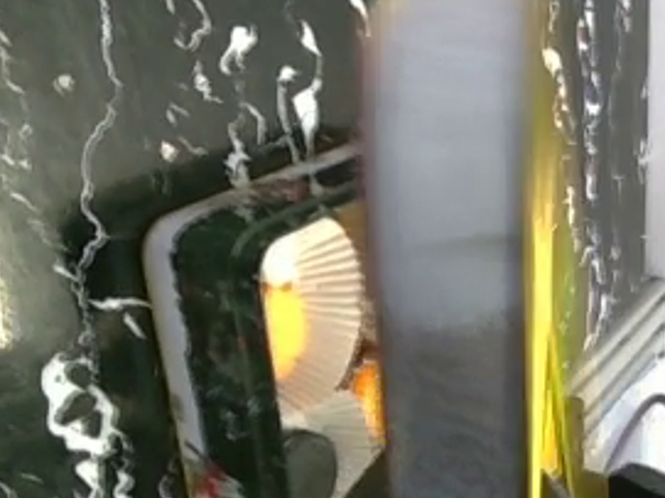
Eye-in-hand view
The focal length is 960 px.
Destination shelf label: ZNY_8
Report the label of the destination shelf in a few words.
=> Shelf label ZNY_8
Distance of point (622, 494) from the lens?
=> 57.0 cm
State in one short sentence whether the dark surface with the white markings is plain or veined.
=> The dark surface is veined with white, like marble.
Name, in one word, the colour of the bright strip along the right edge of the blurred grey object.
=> Yellow
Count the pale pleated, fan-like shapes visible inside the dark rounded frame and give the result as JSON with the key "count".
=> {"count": 2}
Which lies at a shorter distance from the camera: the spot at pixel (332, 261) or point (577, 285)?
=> the spot at pixel (332, 261)
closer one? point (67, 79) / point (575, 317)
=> point (67, 79)
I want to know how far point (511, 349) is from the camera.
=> 8.0 cm
